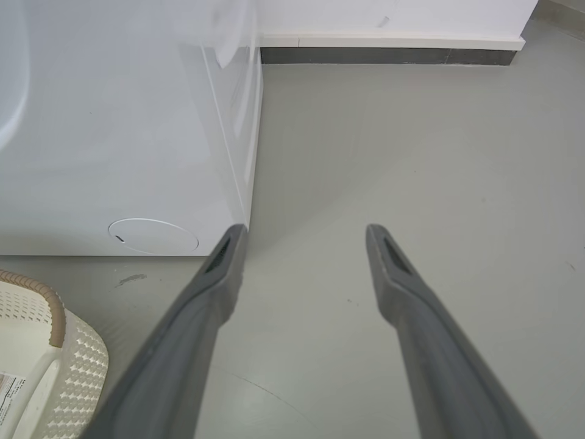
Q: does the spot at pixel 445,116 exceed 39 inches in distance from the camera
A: nope
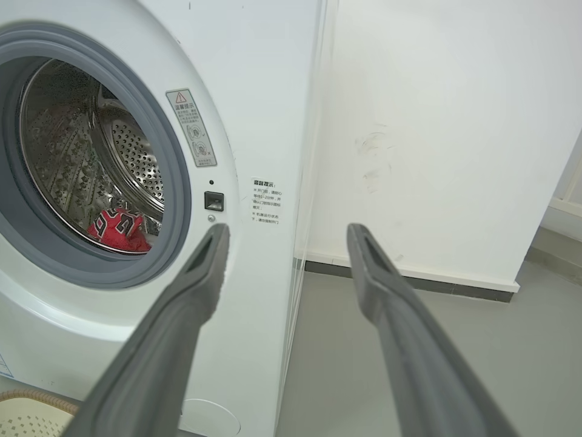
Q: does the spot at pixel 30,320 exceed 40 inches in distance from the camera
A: nope
